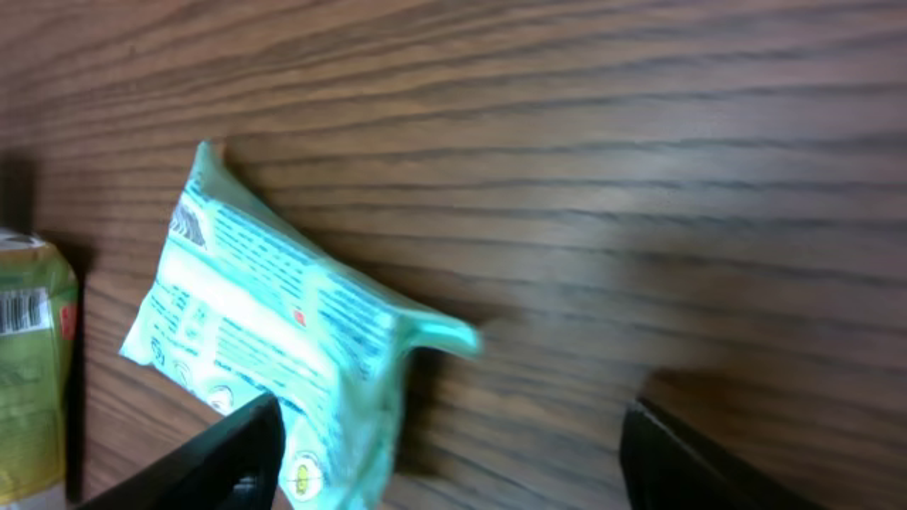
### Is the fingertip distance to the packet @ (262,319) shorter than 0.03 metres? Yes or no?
No

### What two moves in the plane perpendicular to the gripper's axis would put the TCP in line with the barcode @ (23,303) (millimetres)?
Left: 178 millimetres, then down: 27 millimetres

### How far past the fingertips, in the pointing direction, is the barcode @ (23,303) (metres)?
About 0.091 metres

